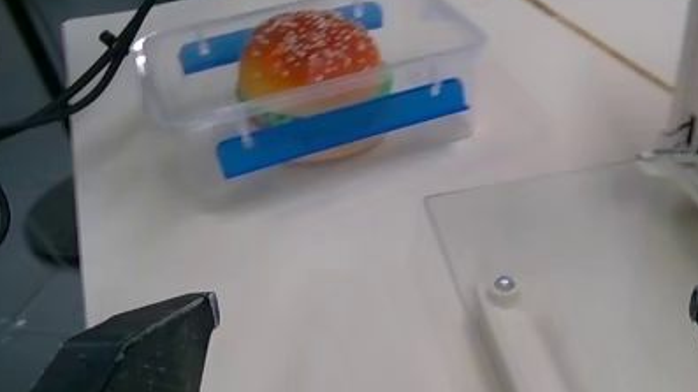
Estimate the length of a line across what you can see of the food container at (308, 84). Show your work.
Physical size ~ 18.7 cm
Edges: (151, 119), (481, 47)
Apparent size = sqrt((481 - 151)**2 + (119 - 47)**2) = 338 px
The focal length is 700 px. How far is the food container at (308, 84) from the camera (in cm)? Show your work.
Depth = focal length * physical size / apparent size = 700 * 18.7 / 338 = 38.7 cm
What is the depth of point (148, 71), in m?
0.419
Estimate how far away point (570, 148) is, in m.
0.427
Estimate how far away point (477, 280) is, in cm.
34.2
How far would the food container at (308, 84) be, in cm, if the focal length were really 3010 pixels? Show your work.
Depth = focal length * physical size / apparent size = 3010 * 18.7 / 338 = 166.5 cm
